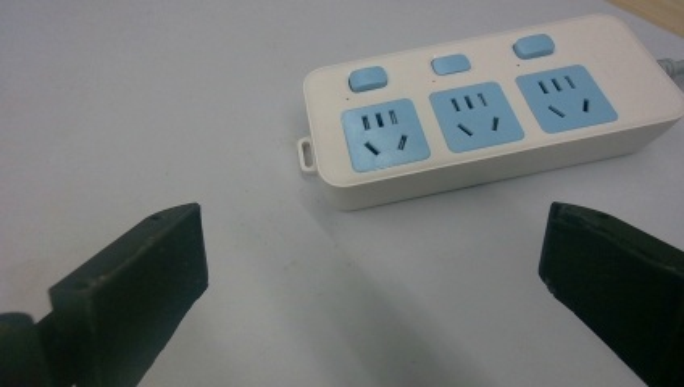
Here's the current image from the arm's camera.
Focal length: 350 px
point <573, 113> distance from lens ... 6.1 in
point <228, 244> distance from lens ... 6.7 in
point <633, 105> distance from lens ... 6.1 in
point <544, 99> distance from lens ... 6.2 in
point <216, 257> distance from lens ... 6.6 in
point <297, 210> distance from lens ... 6.9 in
